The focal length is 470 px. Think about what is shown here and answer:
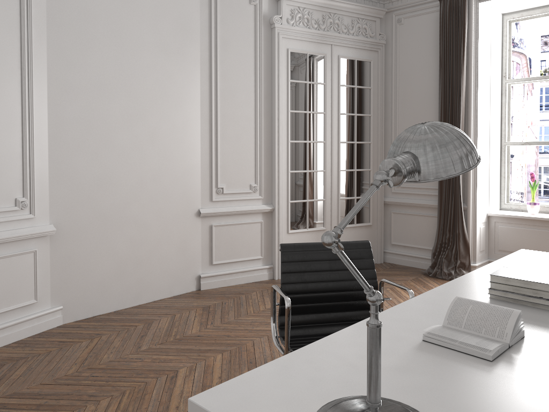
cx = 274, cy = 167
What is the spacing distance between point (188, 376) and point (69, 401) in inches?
26.6

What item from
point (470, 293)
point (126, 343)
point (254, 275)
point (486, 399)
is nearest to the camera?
point (486, 399)

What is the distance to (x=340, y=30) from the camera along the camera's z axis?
5.52 metres

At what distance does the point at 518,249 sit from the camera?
5.25 meters

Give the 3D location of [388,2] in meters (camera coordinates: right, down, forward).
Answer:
(1.41, -2.05, 5.88)

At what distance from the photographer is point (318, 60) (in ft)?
17.7

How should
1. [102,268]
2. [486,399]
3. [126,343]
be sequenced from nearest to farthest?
[486,399] → [126,343] → [102,268]

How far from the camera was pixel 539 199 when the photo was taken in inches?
311

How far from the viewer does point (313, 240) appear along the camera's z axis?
17.8ft

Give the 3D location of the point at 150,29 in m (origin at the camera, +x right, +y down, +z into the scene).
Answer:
(-1.13, -1.26, 4.33)

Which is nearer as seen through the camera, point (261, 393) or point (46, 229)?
point (261, 393)

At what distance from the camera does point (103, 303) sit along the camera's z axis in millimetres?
4056

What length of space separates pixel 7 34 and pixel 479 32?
4.53m

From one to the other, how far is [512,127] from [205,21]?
5.87 meters

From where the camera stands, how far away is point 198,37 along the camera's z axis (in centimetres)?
471

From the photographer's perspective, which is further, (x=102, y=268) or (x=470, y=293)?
(x=102, y=268)

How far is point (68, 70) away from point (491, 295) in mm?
3404

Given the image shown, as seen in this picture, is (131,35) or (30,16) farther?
(131,35)

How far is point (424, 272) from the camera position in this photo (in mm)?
5451

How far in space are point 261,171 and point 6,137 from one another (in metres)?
2.48

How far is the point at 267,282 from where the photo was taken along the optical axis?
16.5 feet

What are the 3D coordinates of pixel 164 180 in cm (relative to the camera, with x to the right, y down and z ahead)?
(-103, 12, 447)

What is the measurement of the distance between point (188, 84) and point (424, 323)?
3.51 meters
